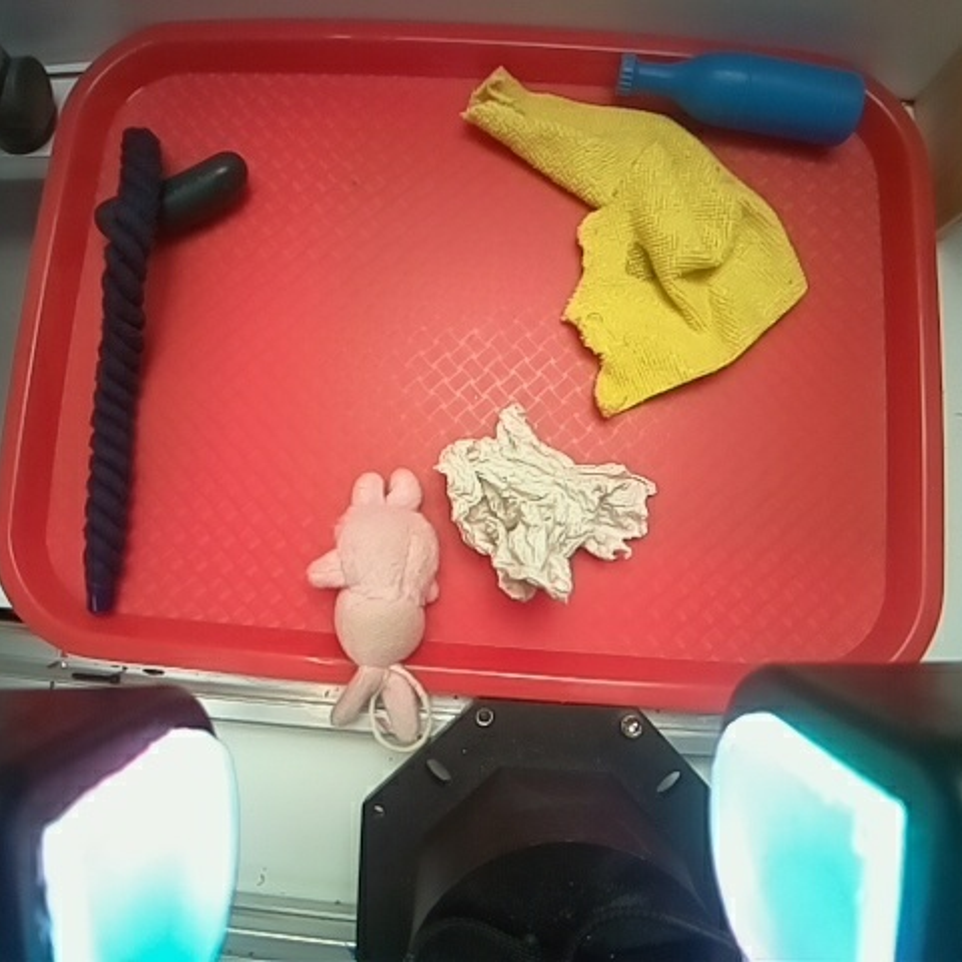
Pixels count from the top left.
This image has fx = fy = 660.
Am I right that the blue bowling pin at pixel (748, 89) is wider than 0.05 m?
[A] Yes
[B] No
B
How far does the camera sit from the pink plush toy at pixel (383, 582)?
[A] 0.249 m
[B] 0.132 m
A
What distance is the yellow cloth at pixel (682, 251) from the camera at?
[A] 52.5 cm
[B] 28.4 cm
B
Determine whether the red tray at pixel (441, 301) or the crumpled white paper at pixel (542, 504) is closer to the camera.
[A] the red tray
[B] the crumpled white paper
B
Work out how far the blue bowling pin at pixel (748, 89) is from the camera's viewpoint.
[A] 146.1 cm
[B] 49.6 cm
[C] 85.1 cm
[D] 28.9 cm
D
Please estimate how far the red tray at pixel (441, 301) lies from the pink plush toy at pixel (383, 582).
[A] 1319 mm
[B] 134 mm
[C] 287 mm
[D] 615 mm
B
